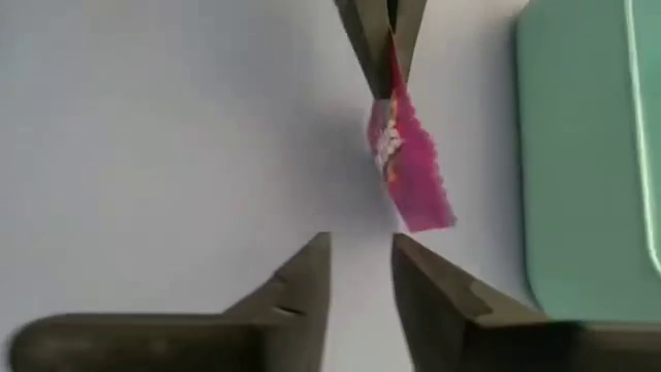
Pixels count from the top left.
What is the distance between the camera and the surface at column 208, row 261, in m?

About 0.140 meters

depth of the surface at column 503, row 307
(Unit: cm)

About 6.2 centimeters

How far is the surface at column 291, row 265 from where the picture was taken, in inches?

About 3.1 inches

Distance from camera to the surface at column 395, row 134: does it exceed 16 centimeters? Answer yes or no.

No

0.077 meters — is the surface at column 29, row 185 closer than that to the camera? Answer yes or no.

No

